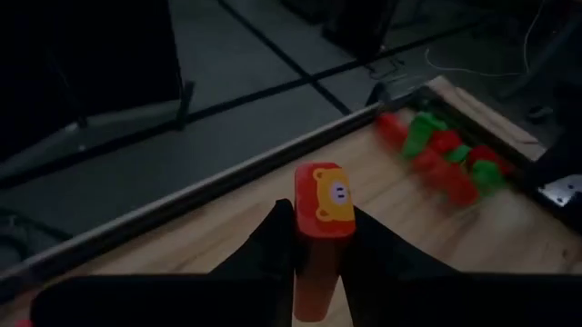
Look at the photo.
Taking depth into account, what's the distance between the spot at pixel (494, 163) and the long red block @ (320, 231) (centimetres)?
Roughly 51.7 cm in a straight line.
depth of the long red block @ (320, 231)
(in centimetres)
About 7.9 cm from the camera.
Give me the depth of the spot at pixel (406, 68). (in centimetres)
Its depth is about 241.3 cm.
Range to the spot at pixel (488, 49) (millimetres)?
Around 2858 mm.
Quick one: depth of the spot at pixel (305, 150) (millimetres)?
Depth: 517 mm.
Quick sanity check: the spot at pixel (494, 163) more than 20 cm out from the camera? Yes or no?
Yes.
